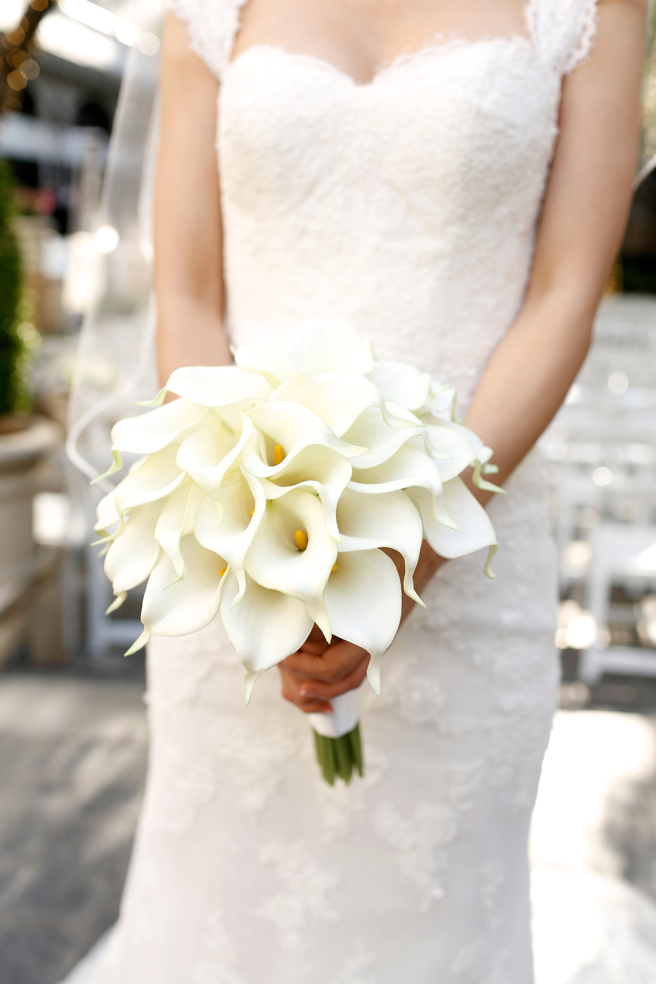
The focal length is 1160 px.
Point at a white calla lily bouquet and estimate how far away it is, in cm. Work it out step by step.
Pixel: (292, 503)
Endpoints: (111, 609), (453, 404)
Size in the image = √((453 − 111)² + (609 − 404)²) = 399 px
True size ≈ 28.0 cm
Depth = focal length × true size / size in the image = 1160 × 28.0 / 399 = 81.4 cm
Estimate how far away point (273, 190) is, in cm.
107.9
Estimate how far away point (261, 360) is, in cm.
85.4
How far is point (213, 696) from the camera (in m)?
1.13
